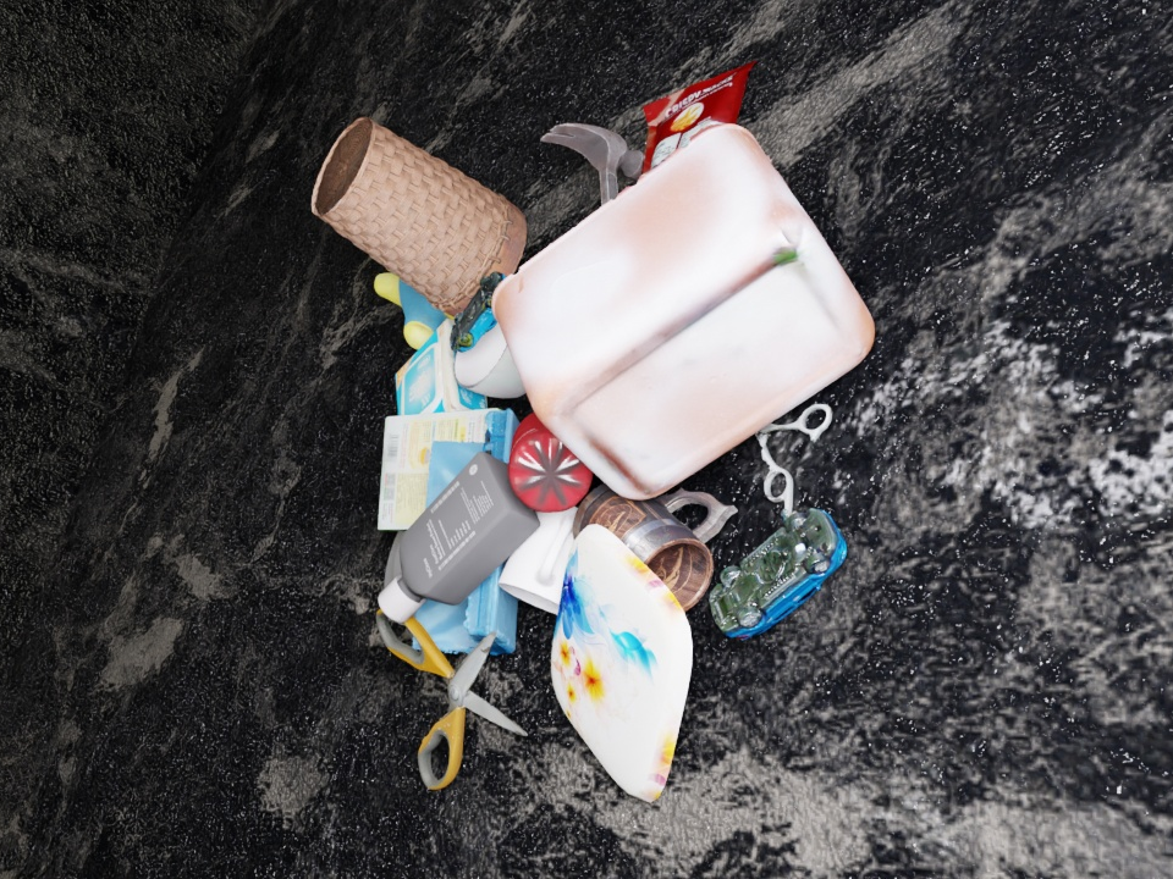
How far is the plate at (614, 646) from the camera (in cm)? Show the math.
Edge pixels: (589, 526), (652, 800)
True size across the line of sight ≈ 22.8 cm
Size in the image = sqrt((652 - 589)^2 + (800 - 526)^2) = 281 px
Focal length ≈ 1120 px
Depth = focal length * true size / size in the image = 1120 * 22.8 / 281 = 90.9 cm
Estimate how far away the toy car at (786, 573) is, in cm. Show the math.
Edge pixels: (717, 626), (835, 523)
True size across the line of sight ≈ 11.7 cm
Size in the image = sqrt((835 - 717)^2 + (626 - 523)^2) = 157 px
Depth = focal length * true size / size in the image = 1120 * 11.7 / 157 = 83.5 cm
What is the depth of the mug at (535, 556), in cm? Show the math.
Edge pixels: (574, 507), (549, 613)
True size across the line of sight ≈ 9.8 cm
Size in the image = sqrt((574 - 549)^2 + (613 - 507)^2) = 109 px
Depth = focal length * true size / size in the image = 1120 * 9.8 / 109 = 100.7 cm
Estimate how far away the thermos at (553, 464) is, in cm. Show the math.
Edge pixels: (515, 431), (582, 499)
True size across the line of sight ≈ 9.1 cm
Size in the image = sqrt((582 - 515)^2 + (499 - 431)^2) = 95 px
Depth = focal length * true size / size in the image = 1120 * 9.1 / 95 = 107.3 cm
